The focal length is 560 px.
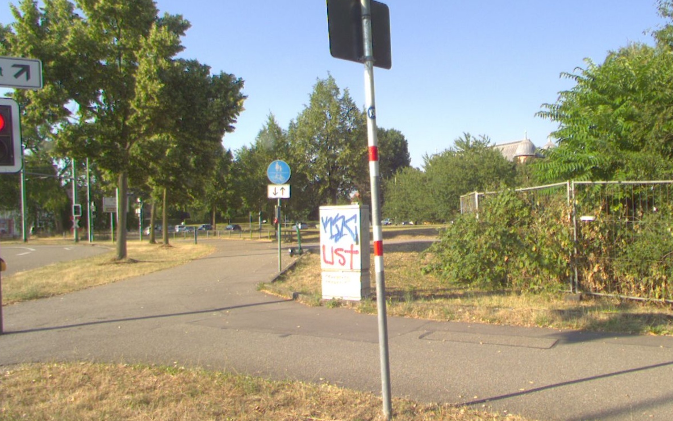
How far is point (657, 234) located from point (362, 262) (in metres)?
4.80

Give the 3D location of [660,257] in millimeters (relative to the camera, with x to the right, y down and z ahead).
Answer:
(4855, 679, 7902)

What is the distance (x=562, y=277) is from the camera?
367 inches

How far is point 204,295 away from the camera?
11200mm

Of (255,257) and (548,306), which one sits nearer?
(548,306)

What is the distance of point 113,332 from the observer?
7.84 metres

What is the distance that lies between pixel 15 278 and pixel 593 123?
14523 mm

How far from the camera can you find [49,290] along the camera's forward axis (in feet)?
41.9

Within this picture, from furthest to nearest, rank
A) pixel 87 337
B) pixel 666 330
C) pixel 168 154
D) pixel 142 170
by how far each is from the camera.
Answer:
pixel 168 154, pixel 142 170, pixel 87 337, pixel 666 330

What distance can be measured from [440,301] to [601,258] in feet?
9.80

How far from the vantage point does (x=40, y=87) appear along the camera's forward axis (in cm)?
839

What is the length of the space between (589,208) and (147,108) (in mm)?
13319

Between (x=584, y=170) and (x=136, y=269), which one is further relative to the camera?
(x=136, y=269)

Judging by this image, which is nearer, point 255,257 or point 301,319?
point 301,319

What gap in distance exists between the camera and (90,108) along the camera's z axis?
60.9ft

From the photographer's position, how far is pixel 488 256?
464 inches

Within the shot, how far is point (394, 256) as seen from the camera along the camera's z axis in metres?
19.1

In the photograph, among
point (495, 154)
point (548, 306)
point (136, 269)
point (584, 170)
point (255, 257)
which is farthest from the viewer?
point (495, 154)

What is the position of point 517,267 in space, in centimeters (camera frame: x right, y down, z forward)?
(360, 109, 1079)

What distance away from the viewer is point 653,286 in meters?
8.20

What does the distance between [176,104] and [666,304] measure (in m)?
15.0

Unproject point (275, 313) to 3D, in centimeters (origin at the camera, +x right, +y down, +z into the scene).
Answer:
(-92, 152, 858)

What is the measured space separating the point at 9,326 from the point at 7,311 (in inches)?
70.3
